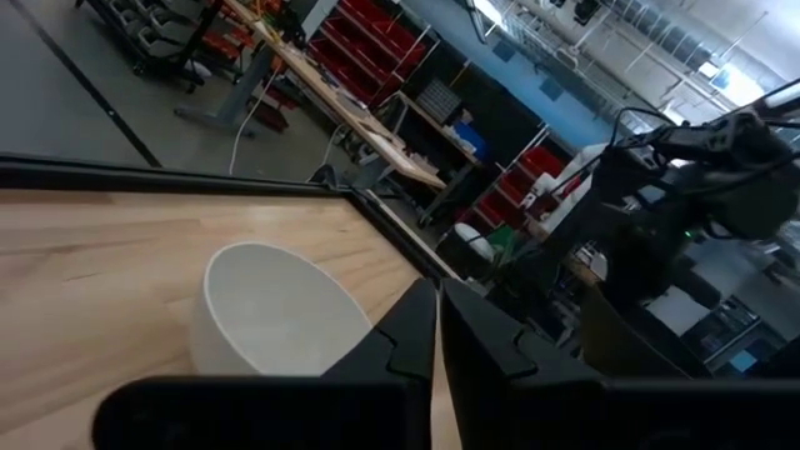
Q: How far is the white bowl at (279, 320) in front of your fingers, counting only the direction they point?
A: 7.9 inches.
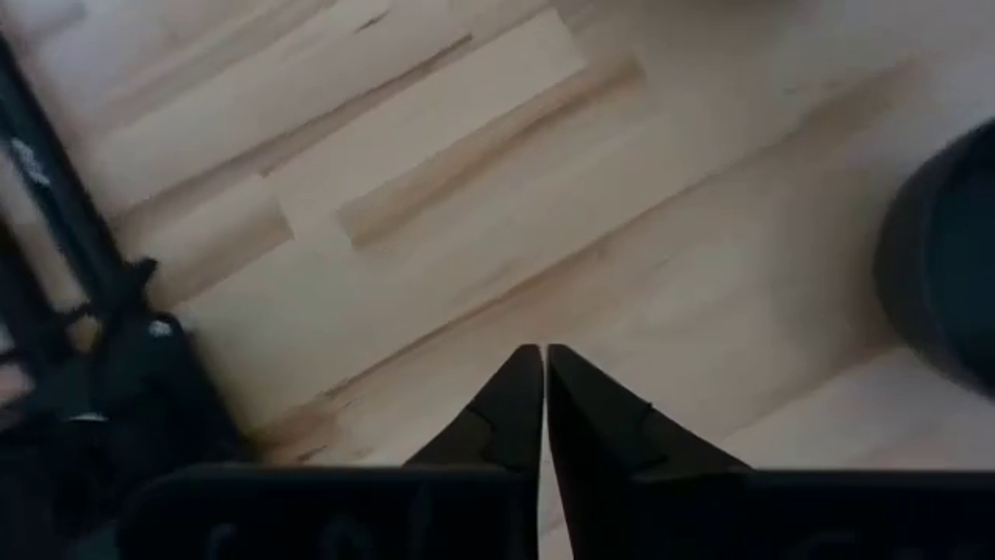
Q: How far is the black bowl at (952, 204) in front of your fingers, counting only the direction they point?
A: 7.3 inches.
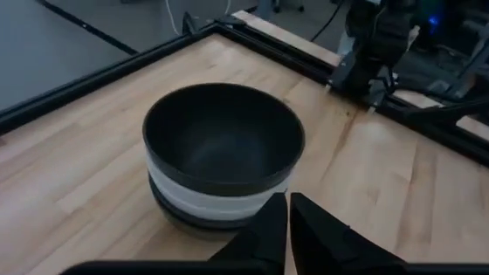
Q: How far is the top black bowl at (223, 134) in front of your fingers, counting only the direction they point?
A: 8.7 inches.
